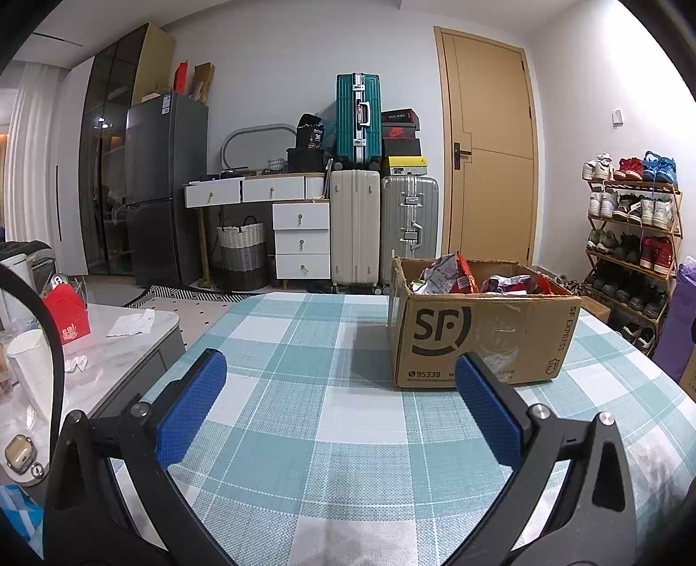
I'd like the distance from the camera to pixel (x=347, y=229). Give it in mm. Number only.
1857

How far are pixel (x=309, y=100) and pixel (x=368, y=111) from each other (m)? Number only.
0.631

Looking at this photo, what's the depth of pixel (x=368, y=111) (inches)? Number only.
66.4

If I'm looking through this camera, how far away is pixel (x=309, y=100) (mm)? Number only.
1953

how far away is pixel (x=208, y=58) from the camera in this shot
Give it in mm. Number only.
1780

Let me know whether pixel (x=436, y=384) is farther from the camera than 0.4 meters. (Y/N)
N.

